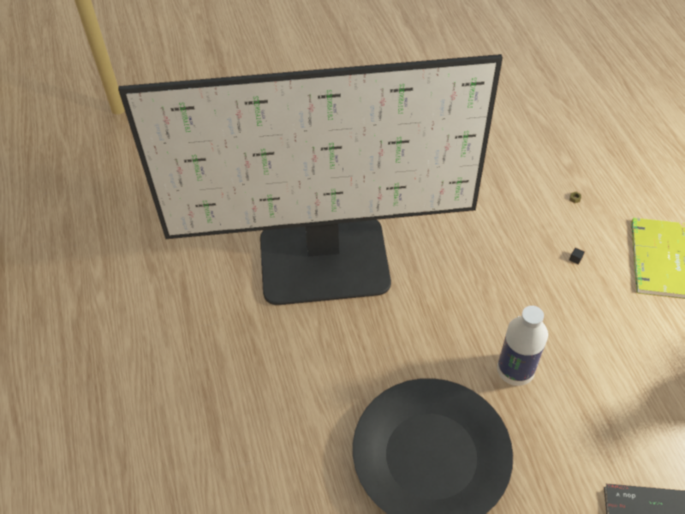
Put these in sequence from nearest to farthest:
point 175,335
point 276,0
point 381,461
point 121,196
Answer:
point 381,461, point 175,335, point 121,196, point 276,0

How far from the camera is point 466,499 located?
1.125 m

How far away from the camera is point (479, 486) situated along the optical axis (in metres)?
1.137

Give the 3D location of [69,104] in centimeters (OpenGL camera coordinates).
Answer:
(-56.8, 31.6, -165.3)

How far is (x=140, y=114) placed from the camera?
1081 millimetres

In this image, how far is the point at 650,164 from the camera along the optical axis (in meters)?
1.521

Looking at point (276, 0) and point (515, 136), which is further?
point (276, 0)

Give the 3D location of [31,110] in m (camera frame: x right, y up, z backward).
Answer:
(-0.645, 0.302, -1.644)

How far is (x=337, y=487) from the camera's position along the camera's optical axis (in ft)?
3.770

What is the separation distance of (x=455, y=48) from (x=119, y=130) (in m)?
0.741

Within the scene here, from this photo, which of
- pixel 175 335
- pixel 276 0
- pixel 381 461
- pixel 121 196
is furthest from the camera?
pixel 276 0

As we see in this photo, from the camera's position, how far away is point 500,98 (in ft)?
5.379

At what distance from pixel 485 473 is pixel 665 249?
0.535 metres

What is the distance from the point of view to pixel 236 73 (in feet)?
5.590

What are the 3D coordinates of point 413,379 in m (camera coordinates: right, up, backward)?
(0.109, -0.189, -1.223)

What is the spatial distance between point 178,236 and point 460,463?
569 millimetres

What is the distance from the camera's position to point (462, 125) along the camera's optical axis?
116.1 centimetres

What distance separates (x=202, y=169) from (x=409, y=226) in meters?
0.428

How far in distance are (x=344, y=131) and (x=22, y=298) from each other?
642 mm

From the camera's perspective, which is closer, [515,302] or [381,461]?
[381,461]

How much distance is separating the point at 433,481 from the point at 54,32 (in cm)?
132.0

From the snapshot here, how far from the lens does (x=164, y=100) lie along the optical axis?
106.6 cm

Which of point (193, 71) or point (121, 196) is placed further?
point (193, 71)
